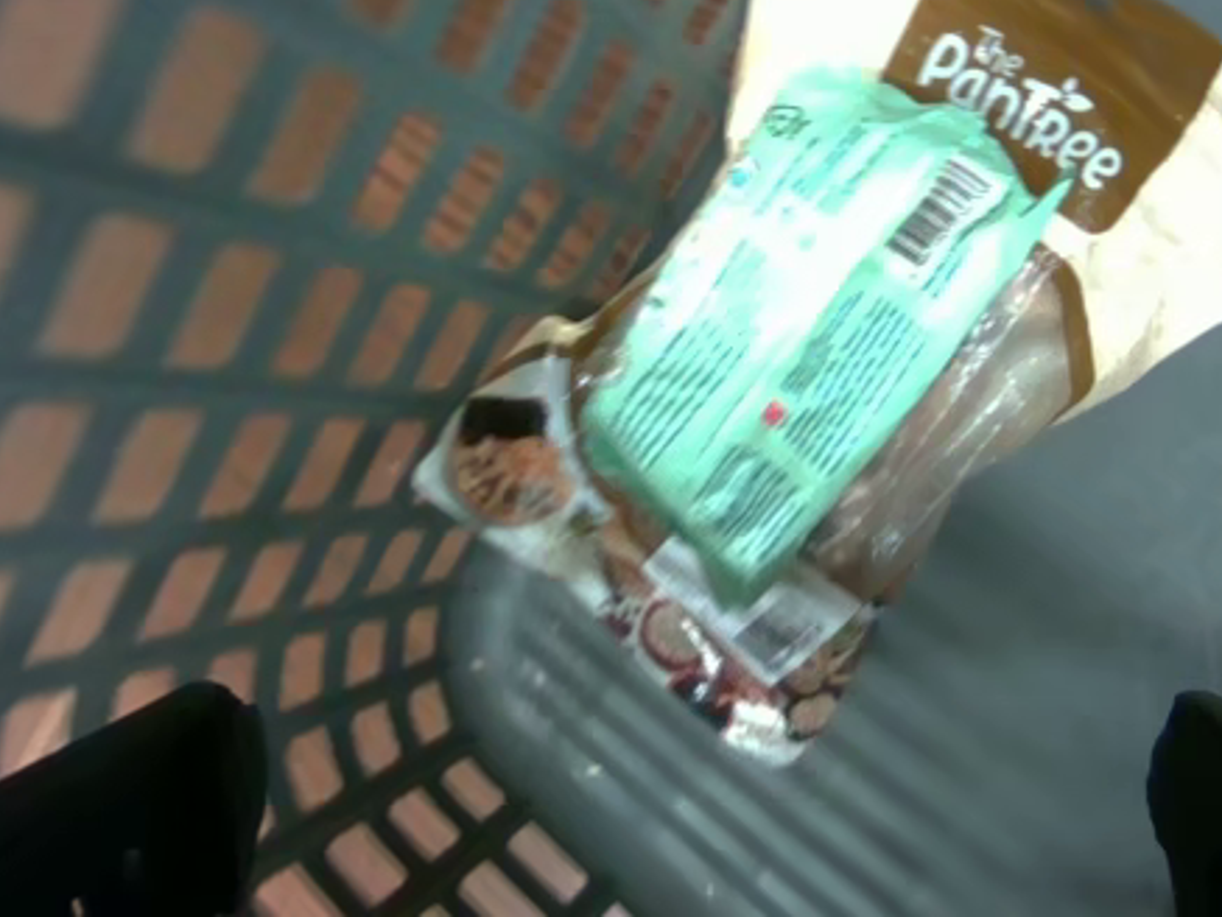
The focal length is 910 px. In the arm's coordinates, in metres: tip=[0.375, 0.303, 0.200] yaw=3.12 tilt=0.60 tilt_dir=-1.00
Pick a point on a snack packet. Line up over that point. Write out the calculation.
Snack packet: pixel (1125, 107)
Where the gripper would land: (882, 566)
Gap right in the picture ≈ 0.057 m
Gap up in the picture ≈ 0.109 m
Picture right, in the arm's axes = (cos(yaw), sin(yaw)) = (cos(3.12), sin(3.12)) = (-1.000, 0.022)
Picture up, in the arm's axes = (-sin(yaw), cos(yaw)) = (-0.022, -1.000)
Move = gap right · picture right + gap up · picture up = 0.057 · (-1.000, 0.022) + 0.109 · (-0.022, -1.000) = (-0.059, -0.108) m
New position = tip + move = (0.375, 0.303) + (-0.059, -0.108) = (0.316, 0.195) m
Distance to move = √((-0.059)² + (-0.108)²) = 0.123 m
Lined up to begin with (within 0.02 m)? 0.123 ≥ 0.02, so no
